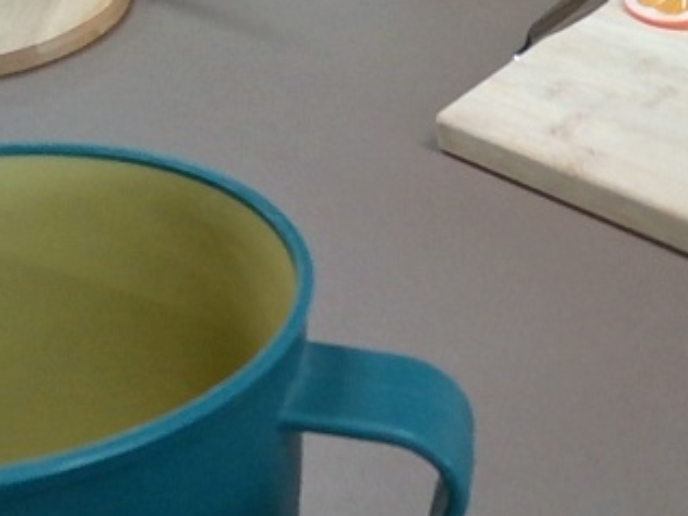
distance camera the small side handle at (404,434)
approximately 114 mm
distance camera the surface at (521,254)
approximately 304 mm
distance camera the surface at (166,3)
approximately 512 mm
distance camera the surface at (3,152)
approximately 142 mm
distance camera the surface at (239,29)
approximately 473 mm
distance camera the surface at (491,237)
approximately 313 mm
